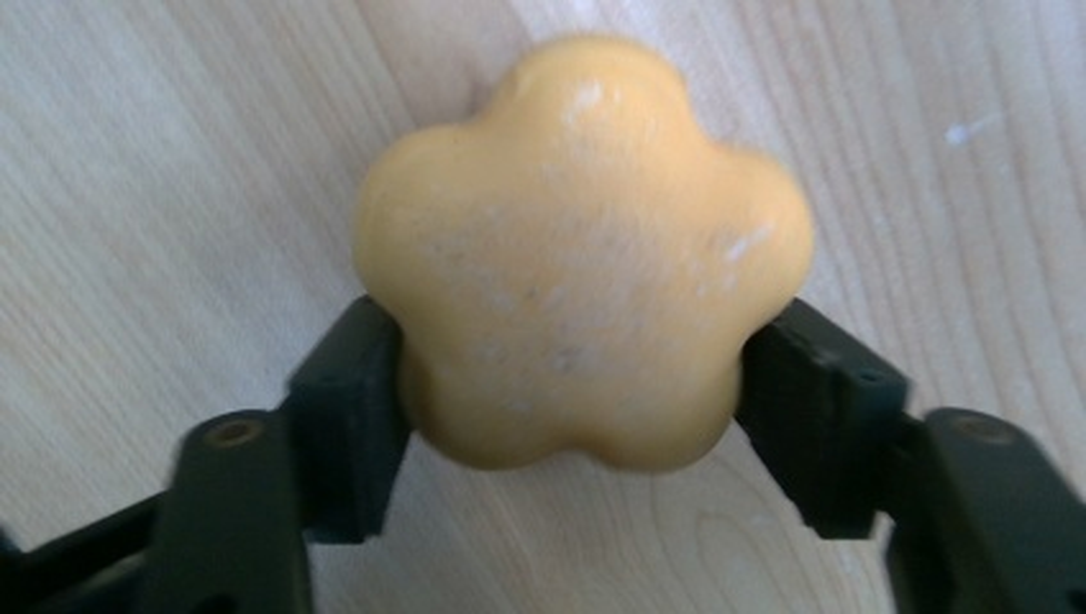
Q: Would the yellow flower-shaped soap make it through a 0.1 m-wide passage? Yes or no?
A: Yes
